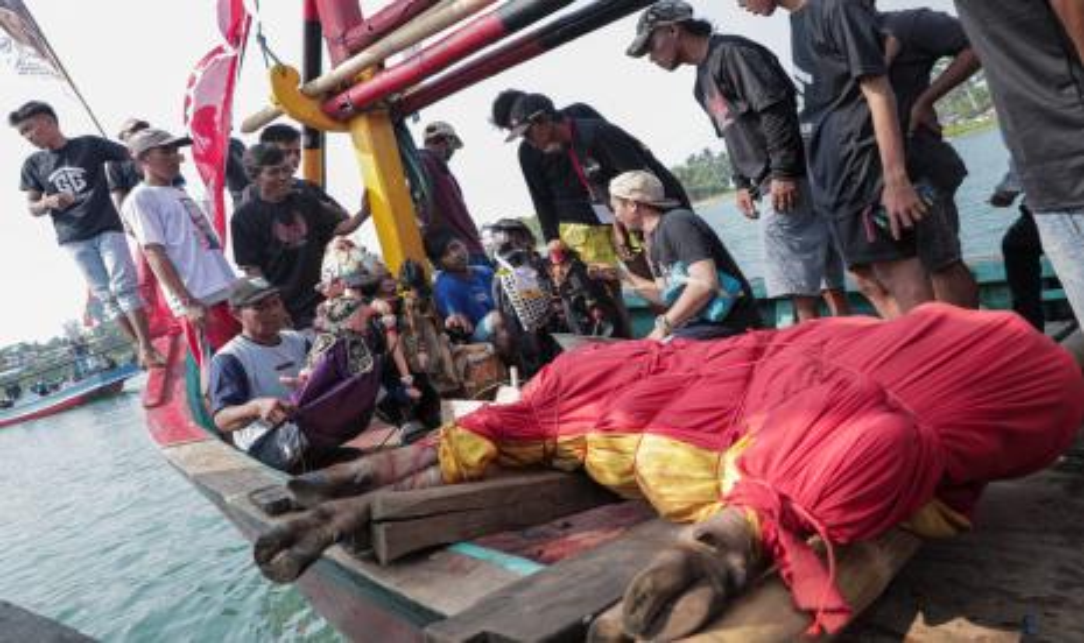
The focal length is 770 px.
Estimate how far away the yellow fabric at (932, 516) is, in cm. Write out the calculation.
Opposite edges: (901, 524), (971, 524)
Physical size ≈ 14.4 cm
Apparent size = 971 − 901 = 70 px
Depth = focal length × physical size / apparent size = 770 × 14.4 / 70 = 158.4 cm
